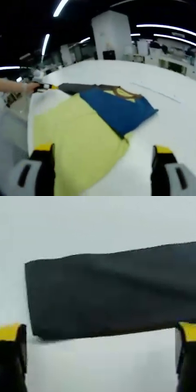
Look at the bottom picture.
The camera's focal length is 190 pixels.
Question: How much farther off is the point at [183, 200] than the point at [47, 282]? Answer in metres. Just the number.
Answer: 0.170

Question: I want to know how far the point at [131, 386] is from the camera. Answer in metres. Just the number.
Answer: 0.122

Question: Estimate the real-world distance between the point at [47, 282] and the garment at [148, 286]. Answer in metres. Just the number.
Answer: 0.098

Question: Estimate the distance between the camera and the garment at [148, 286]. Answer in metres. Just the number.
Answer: 0.181

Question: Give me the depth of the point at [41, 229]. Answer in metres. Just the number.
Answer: 0.229

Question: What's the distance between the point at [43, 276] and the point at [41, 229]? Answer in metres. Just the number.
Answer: 0.087

